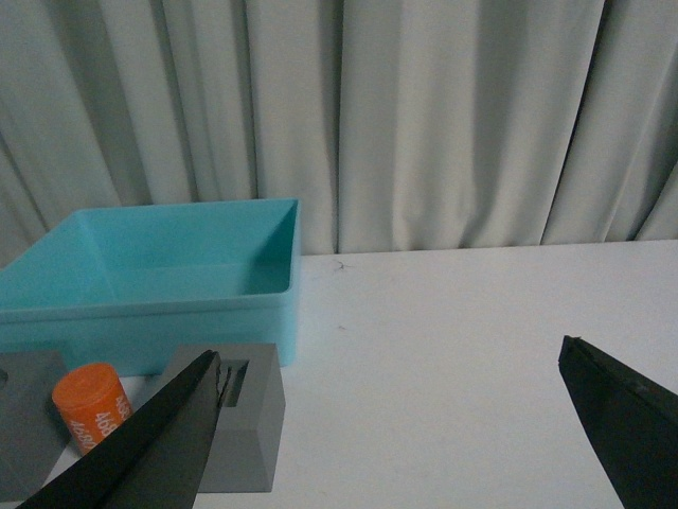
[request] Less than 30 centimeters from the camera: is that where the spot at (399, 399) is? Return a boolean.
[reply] False
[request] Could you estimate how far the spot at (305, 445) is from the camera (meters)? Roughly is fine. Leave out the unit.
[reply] 0.38
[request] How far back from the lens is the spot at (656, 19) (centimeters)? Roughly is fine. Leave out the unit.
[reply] 48
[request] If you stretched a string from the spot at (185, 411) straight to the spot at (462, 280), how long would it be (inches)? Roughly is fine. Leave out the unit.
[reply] 21
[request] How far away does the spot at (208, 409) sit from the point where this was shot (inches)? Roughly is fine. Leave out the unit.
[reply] 4
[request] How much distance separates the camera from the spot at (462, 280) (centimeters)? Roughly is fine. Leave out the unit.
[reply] 59
